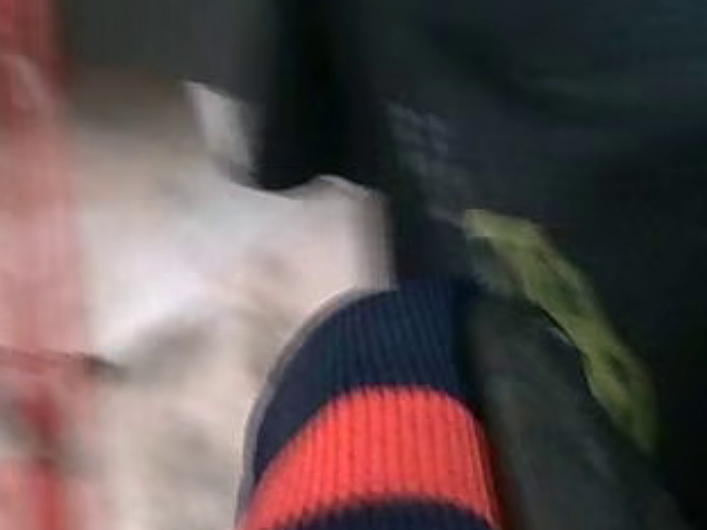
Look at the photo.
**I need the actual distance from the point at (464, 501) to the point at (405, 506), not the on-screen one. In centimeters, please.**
~0.4 cm

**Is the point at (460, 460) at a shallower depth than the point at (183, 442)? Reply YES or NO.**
YES

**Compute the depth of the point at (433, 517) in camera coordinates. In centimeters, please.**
~5.8 cm

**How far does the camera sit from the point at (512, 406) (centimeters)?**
~6.5 cm

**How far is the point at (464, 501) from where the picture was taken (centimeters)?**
~5.8 cm

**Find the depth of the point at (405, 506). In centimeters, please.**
~5.9 cm

